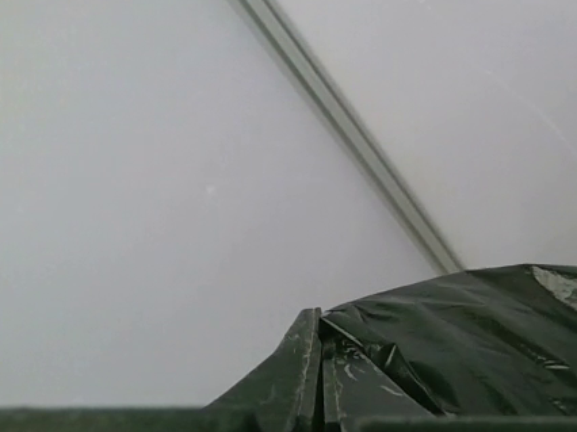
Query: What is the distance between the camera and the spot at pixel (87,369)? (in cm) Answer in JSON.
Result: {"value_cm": 41.8}
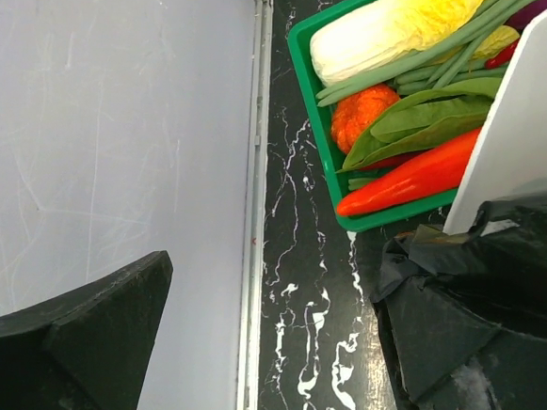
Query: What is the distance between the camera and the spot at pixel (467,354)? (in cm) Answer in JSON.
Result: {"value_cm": 8.1}
